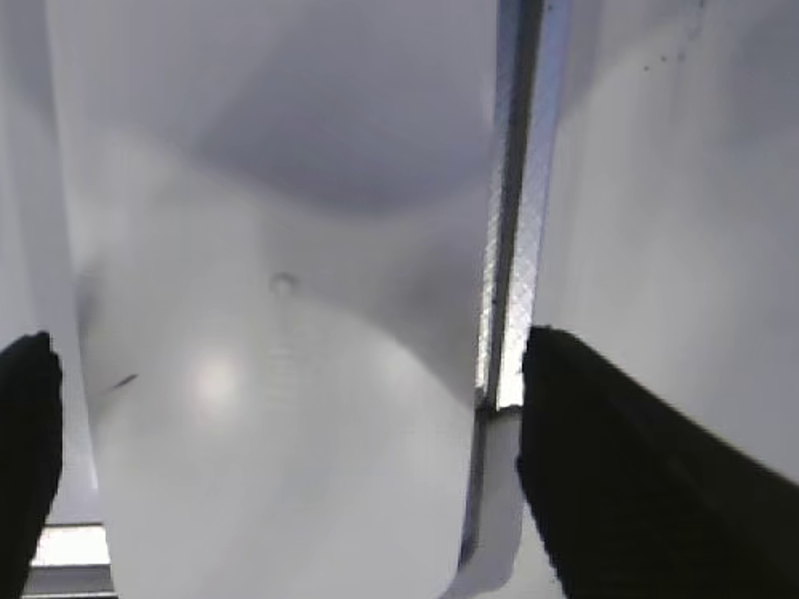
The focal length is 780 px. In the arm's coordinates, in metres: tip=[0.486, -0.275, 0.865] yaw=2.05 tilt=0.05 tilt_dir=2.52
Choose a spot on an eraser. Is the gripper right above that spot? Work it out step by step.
Eraser: pixel (271, 231)
Going straight down, the gripper lands at: (287, 363)
Error right in the picture ≈ -0.002 m
Error up in the picture ≈ 0.022 m
Picture right, in the arm's axes = (cos(yaw), sin(yaw)) = (cos(2.05), sin(2.05)) = (-0.461, 0.887)
Picture up, in the arm's axes = (-sin(yaw), cos(yaw)) = (-0.887, -0.461)
Move = error right · picture right + error up · picture up = -0.002 · (-0.461, 0.887) + 0.022 · (-0.887, -0.461) = (-0.019, -0.012) m
Goal = tip + move = (0.486, -0.275) + (-0.019, -0.012) = (0.467, -0.287) m
Length of the move = √((-0.019)² + (-0.012)²) = 0.022 m
Lined up (within 0.02 m)? 0.022 ≥ 0.02, so no
